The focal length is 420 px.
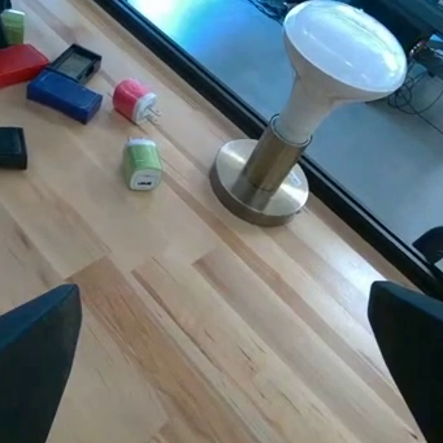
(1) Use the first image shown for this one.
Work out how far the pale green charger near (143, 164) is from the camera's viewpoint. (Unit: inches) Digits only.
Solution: 14.0
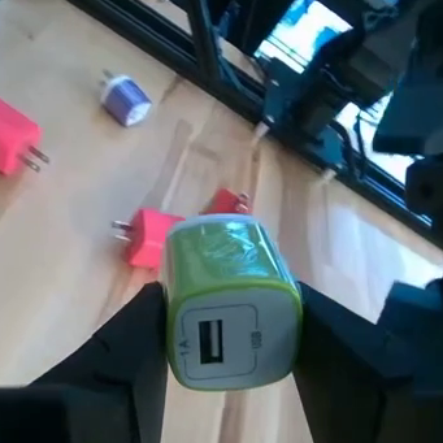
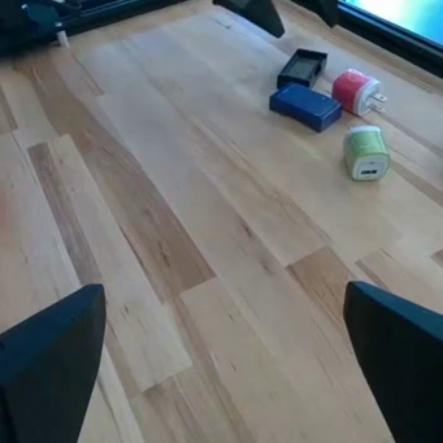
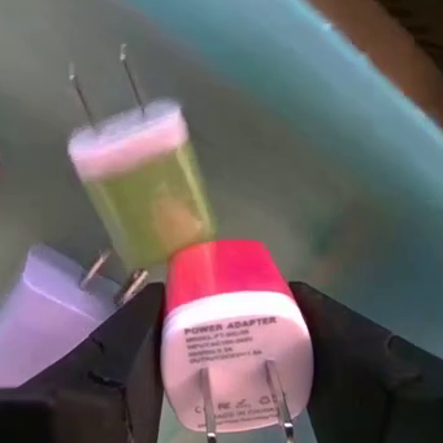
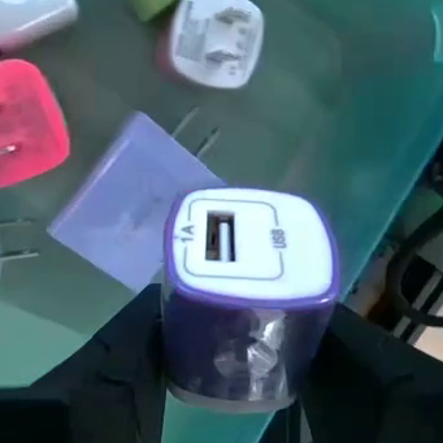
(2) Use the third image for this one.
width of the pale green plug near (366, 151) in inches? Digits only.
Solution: 1.3
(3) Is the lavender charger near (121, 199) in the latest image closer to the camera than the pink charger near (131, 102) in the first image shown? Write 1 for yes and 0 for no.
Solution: 1
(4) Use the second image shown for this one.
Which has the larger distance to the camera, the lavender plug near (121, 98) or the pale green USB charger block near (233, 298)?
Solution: lavender plug
